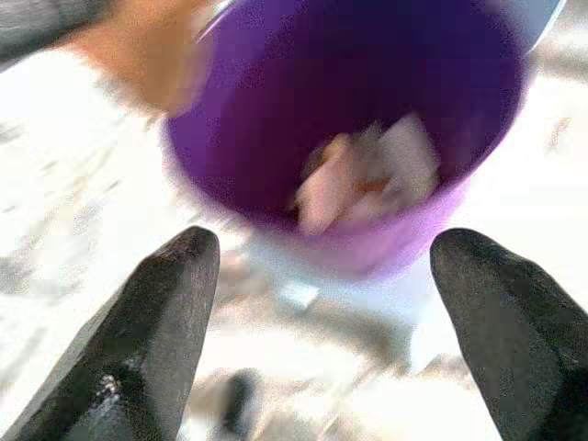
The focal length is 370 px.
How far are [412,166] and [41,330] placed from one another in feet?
3.322

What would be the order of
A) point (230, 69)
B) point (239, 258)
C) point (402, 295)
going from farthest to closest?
point (239, 258) > point (402, 295) > point (230, 69)

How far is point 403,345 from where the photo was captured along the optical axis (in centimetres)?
63.5

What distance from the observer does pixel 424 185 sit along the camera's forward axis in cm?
47.9

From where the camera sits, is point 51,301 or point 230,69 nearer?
point 230,69

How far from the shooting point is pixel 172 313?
6.6 cm

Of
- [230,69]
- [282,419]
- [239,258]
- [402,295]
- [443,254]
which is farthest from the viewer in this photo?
[239,258]

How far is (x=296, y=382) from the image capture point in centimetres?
75.2

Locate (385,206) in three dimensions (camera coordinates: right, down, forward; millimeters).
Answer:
(124, -14, 497)

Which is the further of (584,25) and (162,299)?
(584,25)

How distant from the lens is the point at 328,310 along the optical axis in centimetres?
80.0

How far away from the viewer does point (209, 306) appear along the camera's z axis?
9.7 cm

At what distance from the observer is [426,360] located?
2.226ft

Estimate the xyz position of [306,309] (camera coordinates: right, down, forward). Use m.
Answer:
(0.031, 0.198, 0.797)

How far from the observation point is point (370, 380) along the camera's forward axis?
28.30 inches

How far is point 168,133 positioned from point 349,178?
10.14 inches

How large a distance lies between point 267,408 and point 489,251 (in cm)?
76.8

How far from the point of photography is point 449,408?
67.1 cm

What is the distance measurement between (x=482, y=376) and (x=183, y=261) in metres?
0.069

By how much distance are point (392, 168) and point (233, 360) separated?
55.2 cm

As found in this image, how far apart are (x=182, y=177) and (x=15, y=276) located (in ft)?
3.471

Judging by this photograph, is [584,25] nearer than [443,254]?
No

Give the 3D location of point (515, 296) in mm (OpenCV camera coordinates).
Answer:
(41, 15, 68)
